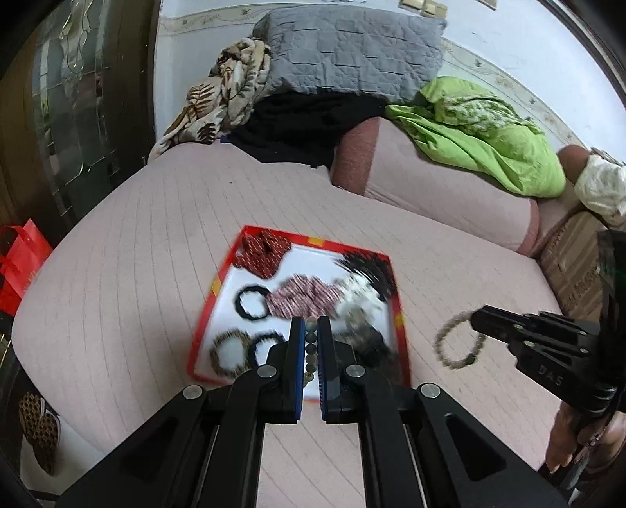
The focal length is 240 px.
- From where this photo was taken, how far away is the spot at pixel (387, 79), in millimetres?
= 549
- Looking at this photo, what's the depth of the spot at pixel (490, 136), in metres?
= 0.498
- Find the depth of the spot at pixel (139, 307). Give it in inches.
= 10.8
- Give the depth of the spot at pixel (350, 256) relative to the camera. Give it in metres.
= 0.390
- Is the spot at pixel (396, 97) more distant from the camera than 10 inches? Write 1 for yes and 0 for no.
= 1
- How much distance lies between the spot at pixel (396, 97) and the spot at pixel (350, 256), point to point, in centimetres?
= 57.5
